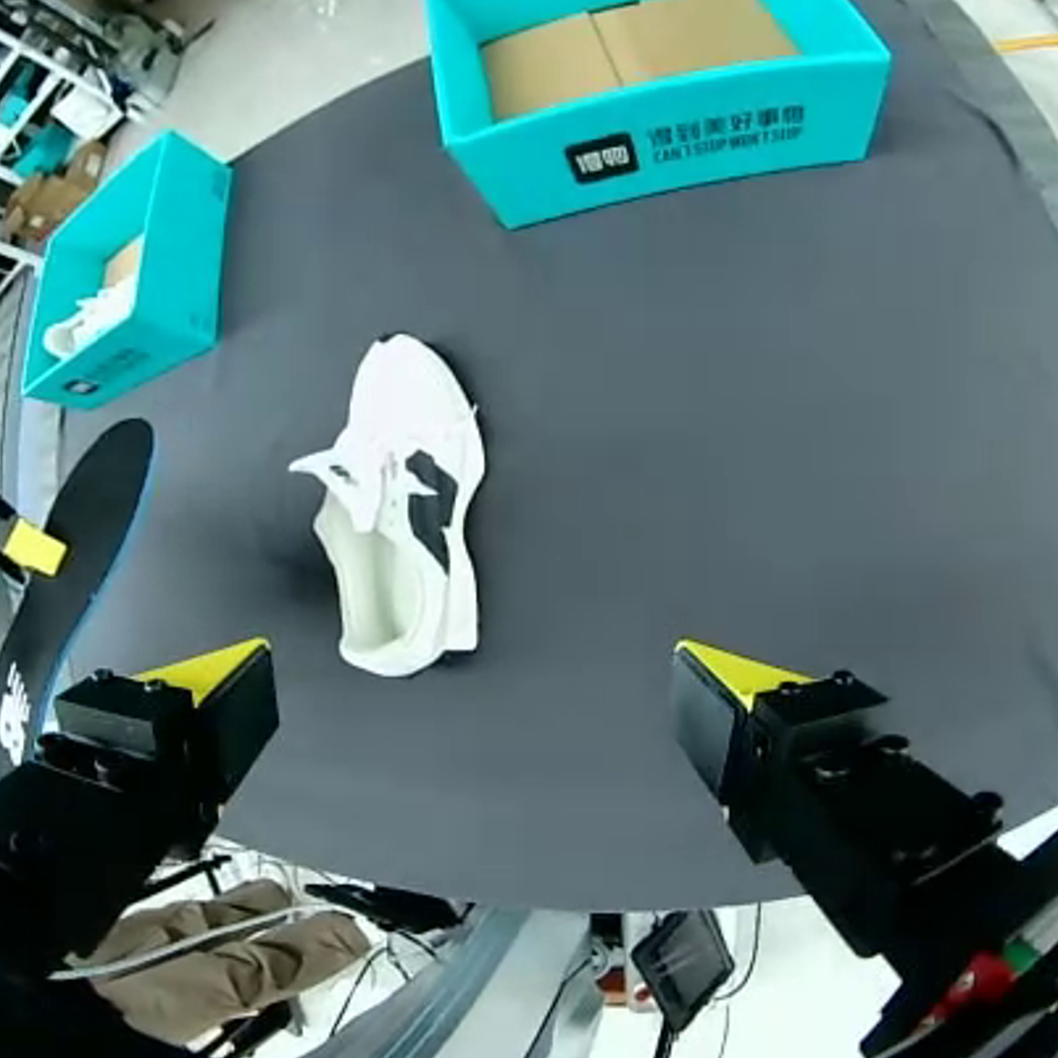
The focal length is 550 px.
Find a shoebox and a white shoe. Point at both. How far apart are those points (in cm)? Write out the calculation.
Shoebox: pixel (635, 53), depth ≈ 47.2 cm
White shoe: pixel (401, 472), depth ≈ 42.0 cm
Difference across the image ≈ 50.5 cm
Depth difference = 47.2 − 42.0 = 5.2 cm
Straight-line distance = √(difference across the image² + depth difference²) = √(50.5² + 5.2²) = 50.8 cm
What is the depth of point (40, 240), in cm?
285.1
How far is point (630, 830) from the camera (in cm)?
38.2
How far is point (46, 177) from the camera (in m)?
2.527
